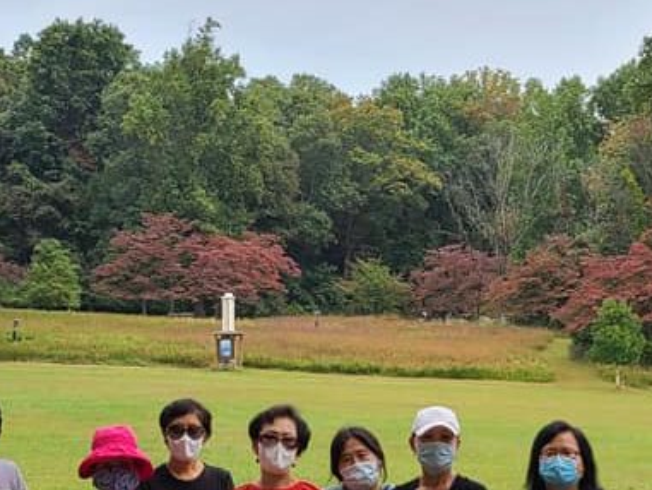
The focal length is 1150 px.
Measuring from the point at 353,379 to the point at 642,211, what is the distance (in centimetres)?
2309

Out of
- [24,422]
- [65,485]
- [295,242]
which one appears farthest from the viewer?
[295,242]

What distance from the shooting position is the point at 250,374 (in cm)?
4165

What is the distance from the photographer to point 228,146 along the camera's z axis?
69.7 meters

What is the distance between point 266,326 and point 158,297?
736 cm

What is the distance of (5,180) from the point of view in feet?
238

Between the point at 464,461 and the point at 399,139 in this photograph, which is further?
the point at 399,139

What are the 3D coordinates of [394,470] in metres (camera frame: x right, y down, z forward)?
(1.03, 3.39, 17.05)

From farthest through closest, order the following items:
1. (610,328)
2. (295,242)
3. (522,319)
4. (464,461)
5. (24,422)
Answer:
(295,242) → (522,319) → (610,328) → (24,422) → (464,461)

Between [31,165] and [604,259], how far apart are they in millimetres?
39032

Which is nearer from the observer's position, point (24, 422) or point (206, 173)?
point (24, 422)

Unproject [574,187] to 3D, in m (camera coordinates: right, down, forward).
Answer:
(15.09, -3.43, 69.83)

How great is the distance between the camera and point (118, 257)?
63.2 metres

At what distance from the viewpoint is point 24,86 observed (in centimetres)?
7775

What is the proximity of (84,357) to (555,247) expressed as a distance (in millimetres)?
25372

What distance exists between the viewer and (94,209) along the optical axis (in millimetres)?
70623

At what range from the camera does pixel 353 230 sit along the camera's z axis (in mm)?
77132

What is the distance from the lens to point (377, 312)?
68238 mm

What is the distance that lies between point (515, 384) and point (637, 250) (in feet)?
38.0

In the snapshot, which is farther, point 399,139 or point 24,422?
point 399,139

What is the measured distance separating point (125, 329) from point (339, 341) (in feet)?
35.5

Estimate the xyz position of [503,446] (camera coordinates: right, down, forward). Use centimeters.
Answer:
(328, 370, 2078)

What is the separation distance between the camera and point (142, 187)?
69.6m
